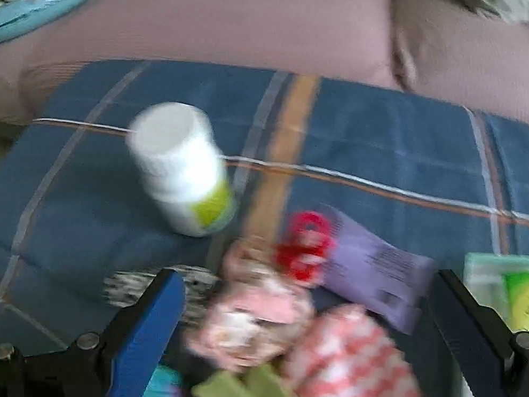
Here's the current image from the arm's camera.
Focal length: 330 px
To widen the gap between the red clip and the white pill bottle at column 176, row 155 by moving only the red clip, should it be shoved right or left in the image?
right
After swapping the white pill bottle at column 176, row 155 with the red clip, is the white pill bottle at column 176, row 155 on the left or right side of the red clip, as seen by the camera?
right
